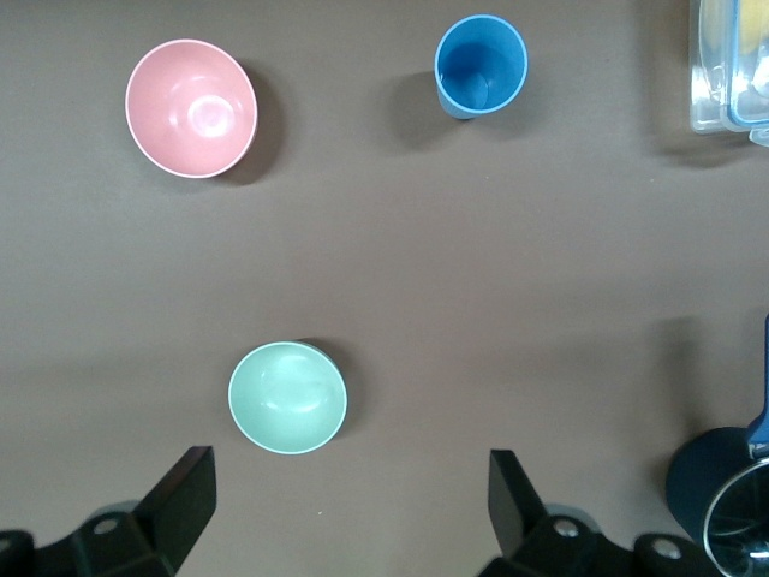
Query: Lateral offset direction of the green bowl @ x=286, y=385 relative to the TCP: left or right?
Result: Left
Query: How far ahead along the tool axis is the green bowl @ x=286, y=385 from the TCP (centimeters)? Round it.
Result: Approx. 41 centimeters
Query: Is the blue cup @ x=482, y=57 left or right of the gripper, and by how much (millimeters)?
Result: Right: 112 millimeters
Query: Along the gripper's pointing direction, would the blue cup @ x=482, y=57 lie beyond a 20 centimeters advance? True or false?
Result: True
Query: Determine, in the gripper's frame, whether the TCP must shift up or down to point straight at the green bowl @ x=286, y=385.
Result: Down
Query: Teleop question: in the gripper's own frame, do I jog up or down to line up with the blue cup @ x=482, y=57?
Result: Up
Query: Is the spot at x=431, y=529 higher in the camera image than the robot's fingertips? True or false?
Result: False
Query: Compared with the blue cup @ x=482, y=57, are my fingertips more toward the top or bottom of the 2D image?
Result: Bottom
